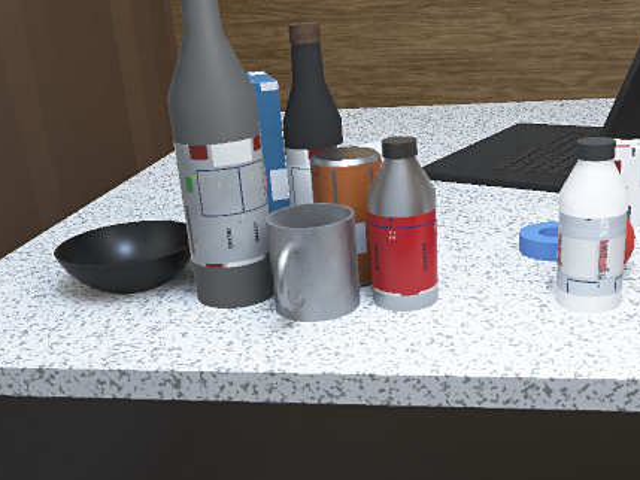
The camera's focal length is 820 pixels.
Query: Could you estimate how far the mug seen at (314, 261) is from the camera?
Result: ~691 millimetres
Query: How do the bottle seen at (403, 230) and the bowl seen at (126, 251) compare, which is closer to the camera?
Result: the bottle
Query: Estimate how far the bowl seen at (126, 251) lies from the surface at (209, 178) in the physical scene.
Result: ~211 millimetres
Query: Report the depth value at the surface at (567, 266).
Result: ~678 millimetres
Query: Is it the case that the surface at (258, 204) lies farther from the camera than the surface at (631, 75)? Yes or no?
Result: no
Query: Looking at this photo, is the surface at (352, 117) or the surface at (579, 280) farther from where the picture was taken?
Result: the surface at (352, 117)
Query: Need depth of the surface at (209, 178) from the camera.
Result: ~715 millimetres
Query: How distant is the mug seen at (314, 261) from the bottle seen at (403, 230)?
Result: ~79 millimetres
